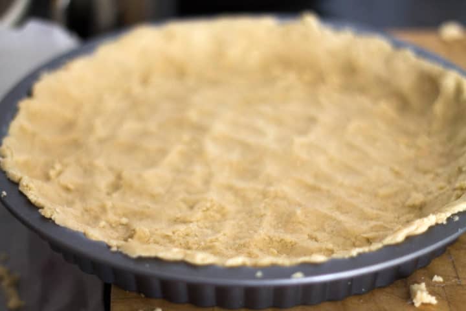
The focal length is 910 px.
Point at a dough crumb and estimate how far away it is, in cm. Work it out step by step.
Position in the image: (421, 295)
Opposite edges: (410, 286), (436, 304)
Size in pixels = √((436 − 410)² + (304 − 286)²) = 32 px
Actual size ≈ 1.8 cm
Distance from the camera = focal length × actual size / size in pixels = 910 × 1.8 / 32 = 51.2 cm
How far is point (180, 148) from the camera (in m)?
0.640
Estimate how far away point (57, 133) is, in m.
0.660
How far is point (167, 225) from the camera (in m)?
0.560
